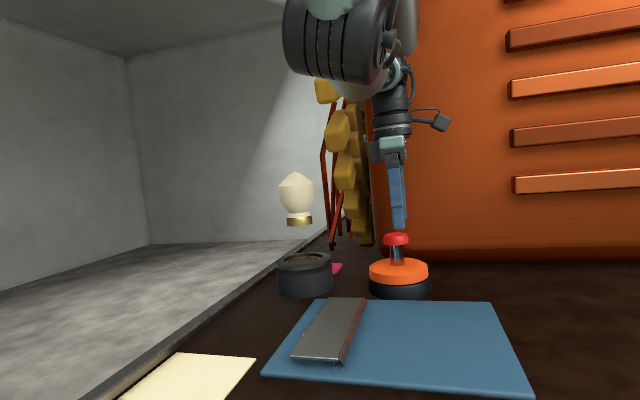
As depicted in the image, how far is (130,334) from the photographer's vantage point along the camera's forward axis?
2.479m

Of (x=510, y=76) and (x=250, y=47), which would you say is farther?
(x=250, y=47)

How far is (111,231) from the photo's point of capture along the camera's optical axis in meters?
5.399

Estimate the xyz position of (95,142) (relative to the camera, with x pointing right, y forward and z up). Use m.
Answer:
(-3.380, 5.231, 0.866)

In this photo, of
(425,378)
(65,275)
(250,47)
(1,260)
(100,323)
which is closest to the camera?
(425,378)

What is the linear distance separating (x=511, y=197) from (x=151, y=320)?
2.802 metres

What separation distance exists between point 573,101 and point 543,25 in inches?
5.53

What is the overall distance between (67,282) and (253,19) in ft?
13.405

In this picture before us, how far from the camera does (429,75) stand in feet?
2.187

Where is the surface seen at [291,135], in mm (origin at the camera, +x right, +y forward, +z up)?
(-424, 5173, 961)

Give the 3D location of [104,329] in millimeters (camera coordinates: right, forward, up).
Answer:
(-1619, 2609, -973)

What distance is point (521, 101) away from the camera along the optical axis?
0.629m

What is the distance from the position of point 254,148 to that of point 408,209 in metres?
4.876

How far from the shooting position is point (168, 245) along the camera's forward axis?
5.833 meters

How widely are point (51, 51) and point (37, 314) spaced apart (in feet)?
11.800

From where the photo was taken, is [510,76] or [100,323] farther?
[100,323]

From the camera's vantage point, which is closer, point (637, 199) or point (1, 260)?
point (637, 199)

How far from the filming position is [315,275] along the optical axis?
2.072ft

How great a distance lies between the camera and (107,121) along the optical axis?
5.456 m

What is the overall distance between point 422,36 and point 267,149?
4.772 meters

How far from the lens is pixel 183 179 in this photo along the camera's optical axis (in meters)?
5.785

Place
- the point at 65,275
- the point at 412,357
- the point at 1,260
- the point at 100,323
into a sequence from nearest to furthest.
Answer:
the point at 412,357
the point at 100,323
the point at 1,260
the point at 65,275

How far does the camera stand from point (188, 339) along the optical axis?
1.649 feet
